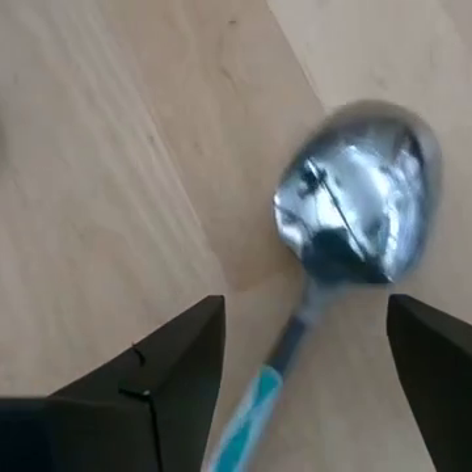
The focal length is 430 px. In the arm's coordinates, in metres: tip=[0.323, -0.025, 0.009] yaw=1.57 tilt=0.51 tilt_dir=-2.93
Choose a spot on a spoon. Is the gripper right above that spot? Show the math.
Spoon: at (353, 215)
Where the gripper would land: (306, 309)
Offset right in the image ≈ 0.012 m
Offset up in the image ≈ 0.023 m
Image right, in the arm's axes = (cos(yaw), sin(yaw)) = (cos(1.57), sin(1.57)) = (0.001, 1.000)
Image up, in the arm's axes = (-sin(yaw), cos(yaw)) = (-1.000, 0.001)
Move = offset right * image right + offset up * image up = 0.012 * (0.001, 1.000) + 0.023 * (-1.000, 0.001) = (-0.023, 0.012) m
Goal = tip + move = (0.323, -0.025) + (-0.023, 0.012) = (0.300, -0.013) m
Distance to move = sqrt((-0.023)^2 + 0.012^2) = 0.026 m
Lined up (within 0.02 m)? 0.026 >= 0.02, so no
